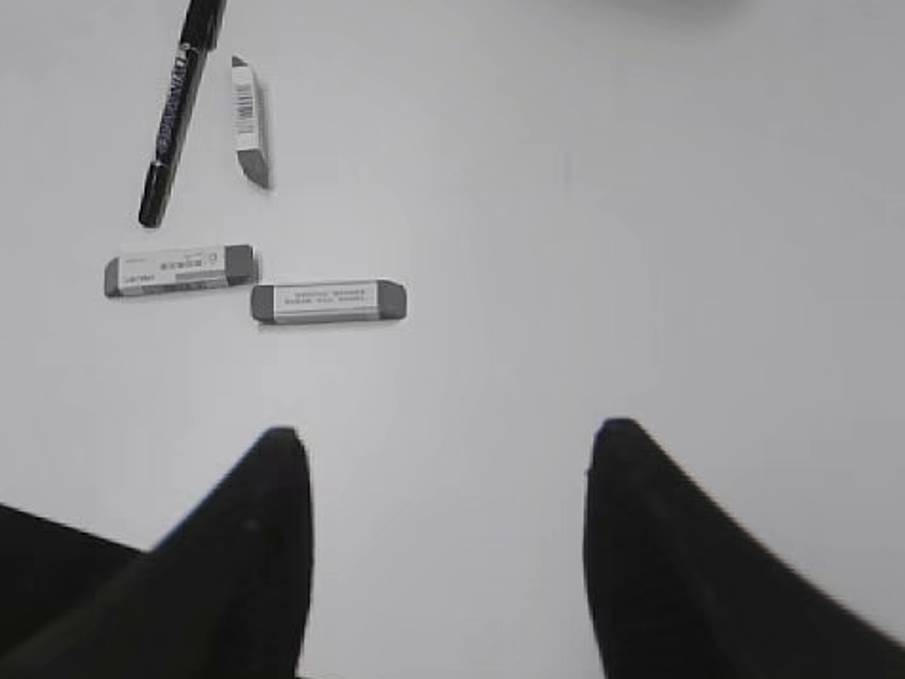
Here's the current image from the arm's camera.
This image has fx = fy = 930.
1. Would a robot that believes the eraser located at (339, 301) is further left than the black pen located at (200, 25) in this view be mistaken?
yes
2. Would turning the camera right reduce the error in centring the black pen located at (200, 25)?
no
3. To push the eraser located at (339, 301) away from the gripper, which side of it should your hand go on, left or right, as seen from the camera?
right
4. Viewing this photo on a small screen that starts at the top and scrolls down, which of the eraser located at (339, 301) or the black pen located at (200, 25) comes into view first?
the black pen
